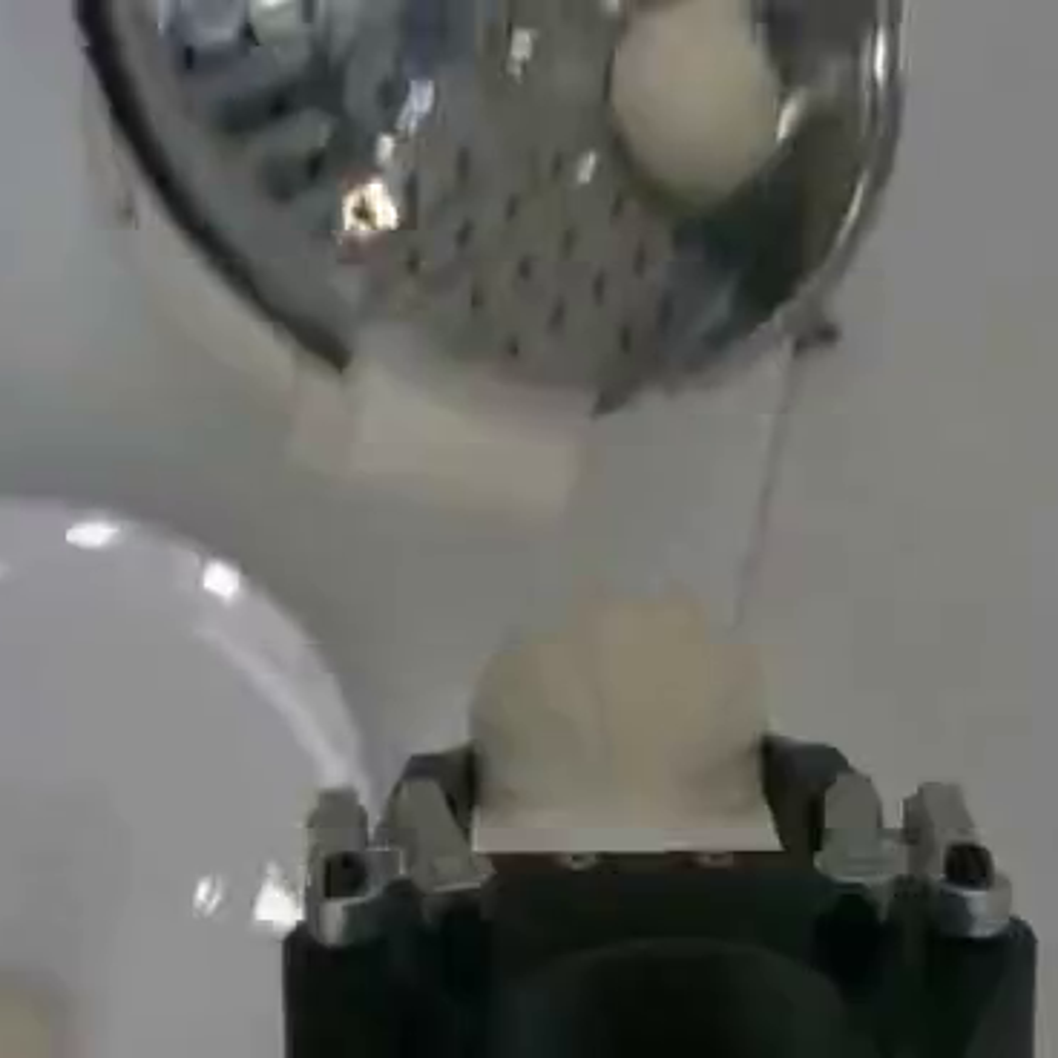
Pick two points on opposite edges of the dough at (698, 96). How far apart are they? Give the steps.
Physical size ≈ 6.4 cm
Edges: (618, 132), (771, 65)
Size in the image = √((771 - 618)² + (132 - 65)²) = 167 px
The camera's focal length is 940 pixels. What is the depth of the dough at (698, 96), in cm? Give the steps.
Depth = focal length · physical size / size in the image = 940 · 6.4 / 167 = 36.0 cm
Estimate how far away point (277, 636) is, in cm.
43.5
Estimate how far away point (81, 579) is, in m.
0.402
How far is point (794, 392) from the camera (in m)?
0.612
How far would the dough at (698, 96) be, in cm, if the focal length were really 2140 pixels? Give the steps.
Depth = focal length · physical size / size in the image = 2140 · 6.4 / 167 = 82.0 cm
